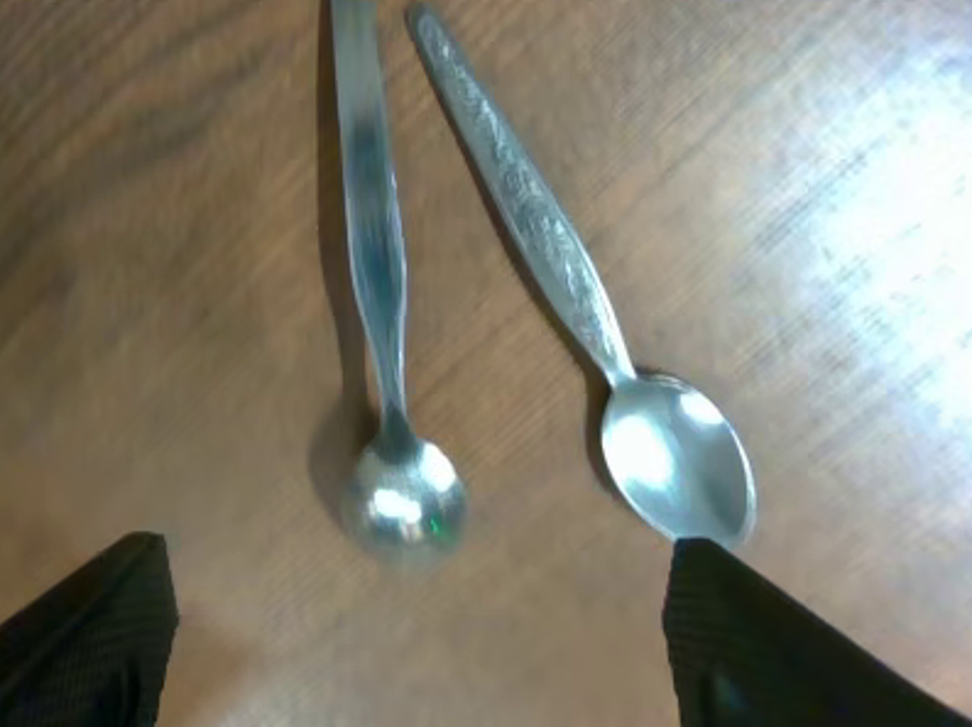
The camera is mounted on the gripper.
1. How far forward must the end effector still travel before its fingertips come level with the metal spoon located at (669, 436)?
7.5cm along the approach axis.
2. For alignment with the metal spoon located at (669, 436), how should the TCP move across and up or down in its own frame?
In the tool frame, pointing the fingers straight at the metal spoon located at (669, 436) calls for a shift of 5.8cm to the right and 3.3cm down.
